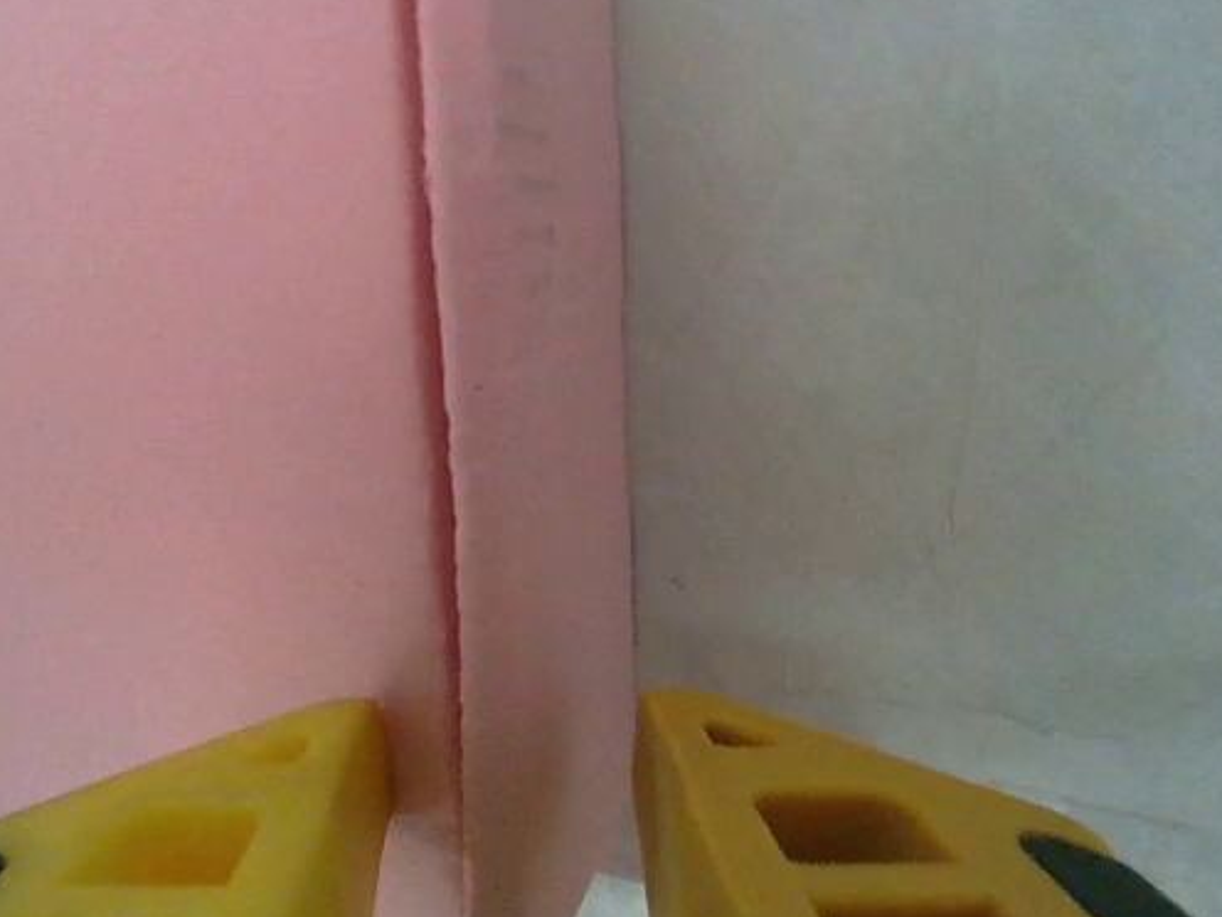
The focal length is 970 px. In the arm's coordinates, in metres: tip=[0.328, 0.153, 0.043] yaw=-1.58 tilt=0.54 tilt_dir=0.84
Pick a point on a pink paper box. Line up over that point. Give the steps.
Pink paper box: at (171, 264)
Spot straight below the gripper: (506, 745)
Error right in the picture ≈ -0.031 m
Error up in the picture ≈ 0.046 m
Picture right, in the arm's axes = (cos(yaw), sin(yaw)) = (cos(-1.58), sin(-1.58)) = (-0.009, -1.000)
Picture up, in the arm's axes = (-sin(yaw), cos(yaw)) = (1.000, -0.009)
Move = error right × picture right + error up × picture up = -0.031 × (-0.009, -1.000) + 0.046 × (1.000, -0.009) = (0.046, 0.031) m
New position = tip + move = (0.328, 0.153) + (0.046, 0.031) = (0.374, 0.184) m
Length of the move = √(0.046² + 0.031²) = 0.055 m
Lined up before the move (within 0.02 m)? 0.055 ≥ 0.02, so no
